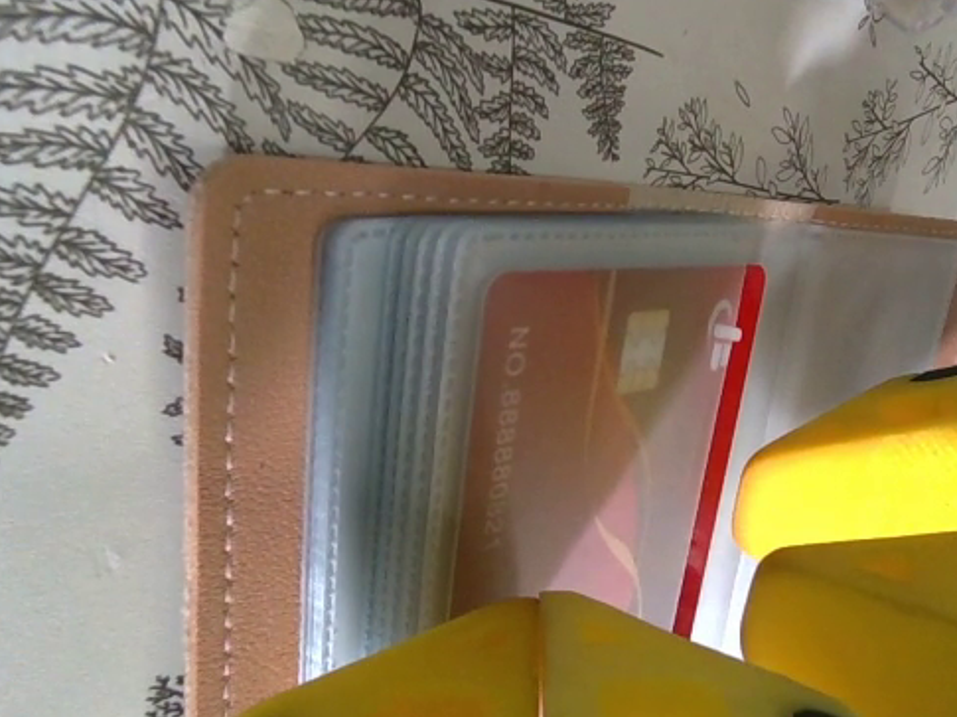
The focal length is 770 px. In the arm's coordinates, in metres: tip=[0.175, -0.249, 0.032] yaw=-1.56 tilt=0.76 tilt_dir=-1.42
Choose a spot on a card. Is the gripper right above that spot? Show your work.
Card: at (608, 419)
Going straight down, the gripper lands at: (445, 564)
Offset right in the image ≈ 0.015 m
Offset up in the image ≈ 0.023 m
Image right, in the arm's axes = (cos(yaw), sin(yaw)) = (cos(-1.56), sin(-1.56)) = (0.011, -1.000)
Image up, in the arm's axes = (-sin(yaw), cos(yaw)) = (1.000, 0.011)
Move = offset right × image right + offset up × image up = 0.015 × (0.011, -1.000) + 0.023 × (1.000, 0.011) = (0.023, -0.015) m
New position = tip + move = (0.175, -0.249) + (0.023, -0.015) = (0.198, -0.264) m
Distance to move = √(0.023² + (-0.015)²) = 0.027 m
Lined up (within 0.02 m)? 0.027 ≥ 0.02, so no
